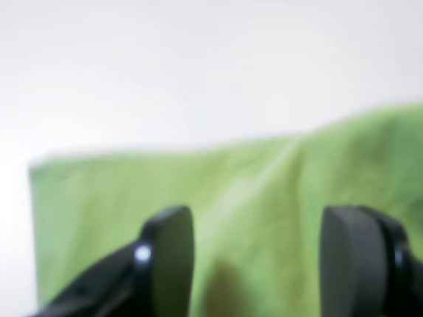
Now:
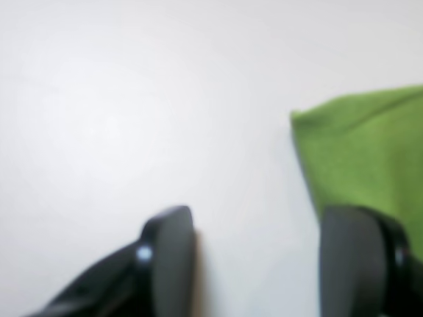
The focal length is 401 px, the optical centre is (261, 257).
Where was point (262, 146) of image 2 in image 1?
[9, 266]
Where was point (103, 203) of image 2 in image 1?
out of view
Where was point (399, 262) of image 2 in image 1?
on the gripper
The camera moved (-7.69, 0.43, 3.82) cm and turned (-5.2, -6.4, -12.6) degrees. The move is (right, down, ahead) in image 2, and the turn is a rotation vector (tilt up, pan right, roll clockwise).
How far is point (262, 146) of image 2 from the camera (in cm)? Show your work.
In image 1: (9, 266)
Lens distortion: small
Corrected for the turn = (9, 266) rotated by (5.2, 6.4, 12.6) degrees = (73, 183)
Disparity in x = 73 - 262 = -189 px
Pixels from centre = 73 - 261 = -188 px
Depth = (focal length * move right - pixels from centre * move ahead) / disparity = (401 * (-7.69) - (-188) * 3.82) / (-189) = (-3083.69 - (-718.16)) / (-189) = -2365.53 / (-189) = 12.5 cm
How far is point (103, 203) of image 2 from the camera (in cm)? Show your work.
In image 1: out of view, so can't triangulate
Estimated depth: about 11.9 cm
